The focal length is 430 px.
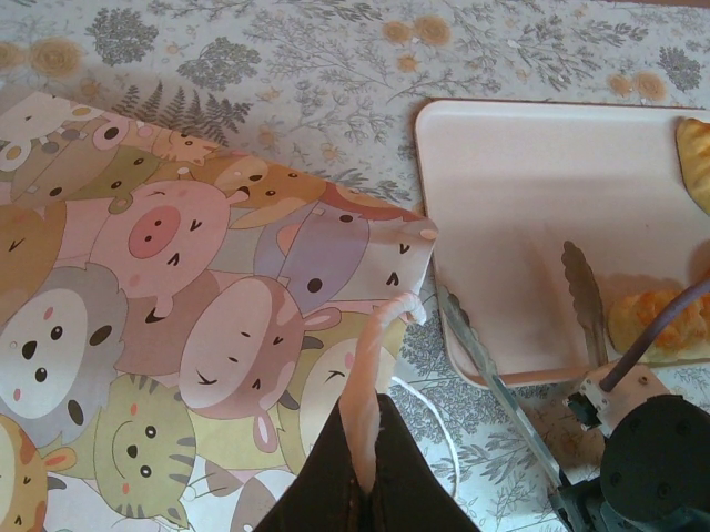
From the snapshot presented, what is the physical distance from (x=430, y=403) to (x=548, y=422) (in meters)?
0.104

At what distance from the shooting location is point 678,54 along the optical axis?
511mm

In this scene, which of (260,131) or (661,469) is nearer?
(661,469)

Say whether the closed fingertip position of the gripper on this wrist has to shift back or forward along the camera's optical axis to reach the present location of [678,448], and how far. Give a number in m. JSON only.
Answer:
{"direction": "forward", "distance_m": 0.081}

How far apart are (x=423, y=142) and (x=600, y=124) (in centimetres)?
20.6

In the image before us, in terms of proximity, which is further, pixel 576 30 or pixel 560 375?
pixel 576 30

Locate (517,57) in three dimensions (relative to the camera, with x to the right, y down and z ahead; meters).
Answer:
(0.175, -0.225, 0.465)

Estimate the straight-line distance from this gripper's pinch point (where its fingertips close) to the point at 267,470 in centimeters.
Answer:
7.9

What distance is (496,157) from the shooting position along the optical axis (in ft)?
1.383

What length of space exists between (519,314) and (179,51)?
1.276 feet

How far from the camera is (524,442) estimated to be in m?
0.353

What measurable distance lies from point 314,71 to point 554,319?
0.321 metres

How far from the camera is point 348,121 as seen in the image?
40.5cm

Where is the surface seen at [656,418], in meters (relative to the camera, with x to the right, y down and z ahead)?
(0.135, 0.069, 0.192)

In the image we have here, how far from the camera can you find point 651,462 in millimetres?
184

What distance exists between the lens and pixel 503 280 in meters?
0.386

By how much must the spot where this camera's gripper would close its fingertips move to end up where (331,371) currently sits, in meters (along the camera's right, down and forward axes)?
(-0.011, 0.006, 0.061)

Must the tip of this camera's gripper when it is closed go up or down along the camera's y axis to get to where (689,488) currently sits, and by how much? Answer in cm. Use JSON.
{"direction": "down", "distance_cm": 5.3}

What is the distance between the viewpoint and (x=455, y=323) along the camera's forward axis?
1.199 feet

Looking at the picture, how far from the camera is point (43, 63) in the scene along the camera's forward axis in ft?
1.204

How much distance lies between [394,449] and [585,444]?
0.371 m

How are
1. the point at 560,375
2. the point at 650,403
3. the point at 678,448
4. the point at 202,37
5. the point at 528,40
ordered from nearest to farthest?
the point at 678,448 → the point at 650,403 → the point at 560,375 → the point at 202,37 → the point at 528,40

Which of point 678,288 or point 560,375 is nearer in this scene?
point 560,375

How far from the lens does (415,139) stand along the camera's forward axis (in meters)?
0.403

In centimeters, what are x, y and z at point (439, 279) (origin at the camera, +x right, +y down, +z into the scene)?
(7.3, 1.3, 37.5)

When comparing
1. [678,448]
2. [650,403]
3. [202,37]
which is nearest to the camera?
[678,448]

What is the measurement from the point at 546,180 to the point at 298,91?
0.835ft
